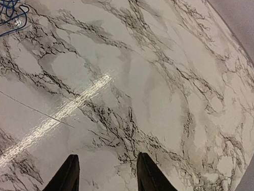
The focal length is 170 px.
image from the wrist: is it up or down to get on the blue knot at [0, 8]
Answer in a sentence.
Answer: Shift up, then it points at the blue knot at [0, 8].
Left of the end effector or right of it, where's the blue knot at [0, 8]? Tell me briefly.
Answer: Confirmed: left.
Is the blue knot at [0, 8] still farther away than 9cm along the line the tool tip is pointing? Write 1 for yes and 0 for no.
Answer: 1
